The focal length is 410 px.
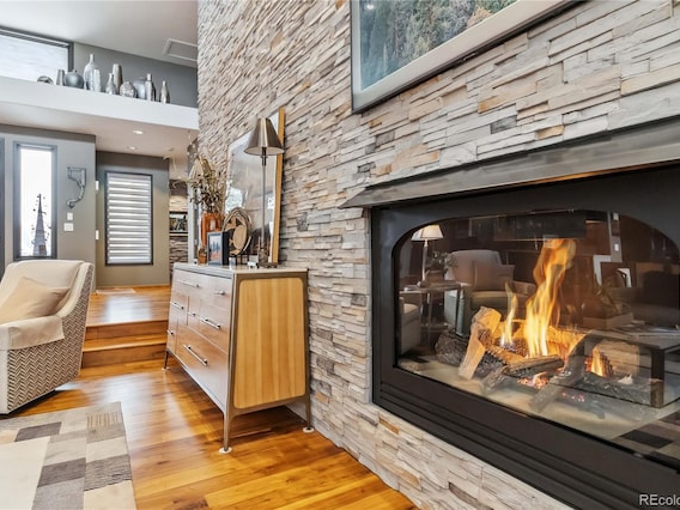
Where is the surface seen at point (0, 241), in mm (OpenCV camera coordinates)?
(-4805, -196, 5694)

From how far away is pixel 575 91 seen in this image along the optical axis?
41.4 inches

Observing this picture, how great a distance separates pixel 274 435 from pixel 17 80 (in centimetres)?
545

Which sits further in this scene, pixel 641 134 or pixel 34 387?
pixel 34 387

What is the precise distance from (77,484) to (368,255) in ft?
5.00

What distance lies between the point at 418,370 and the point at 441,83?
108cm

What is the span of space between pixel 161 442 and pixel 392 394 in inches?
48.0

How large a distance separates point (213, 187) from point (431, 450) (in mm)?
2644

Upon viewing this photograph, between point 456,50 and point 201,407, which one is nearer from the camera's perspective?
point 456,50

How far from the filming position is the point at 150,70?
6.82 metres

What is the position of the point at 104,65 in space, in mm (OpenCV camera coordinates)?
(-3740, -3015, 6417)

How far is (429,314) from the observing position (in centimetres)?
160

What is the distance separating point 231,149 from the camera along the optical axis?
3.35m

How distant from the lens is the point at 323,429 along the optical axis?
2136 mm

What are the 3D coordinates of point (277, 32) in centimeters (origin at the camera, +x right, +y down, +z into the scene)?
(-41, -144, 264)

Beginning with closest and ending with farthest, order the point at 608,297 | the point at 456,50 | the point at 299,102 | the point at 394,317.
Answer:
the point at 608,297 → the point at 456,50 → the point at 394,317 → the point at 299,102

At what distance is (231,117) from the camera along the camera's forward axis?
3498 millimetres

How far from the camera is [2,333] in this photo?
233 cm

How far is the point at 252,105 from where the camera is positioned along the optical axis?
304 centimetres

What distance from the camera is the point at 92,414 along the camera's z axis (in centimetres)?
237

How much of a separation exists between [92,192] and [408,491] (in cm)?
647

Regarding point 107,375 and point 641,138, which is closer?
point 641,138

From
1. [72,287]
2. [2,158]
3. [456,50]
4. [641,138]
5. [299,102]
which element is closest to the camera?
[641,138]
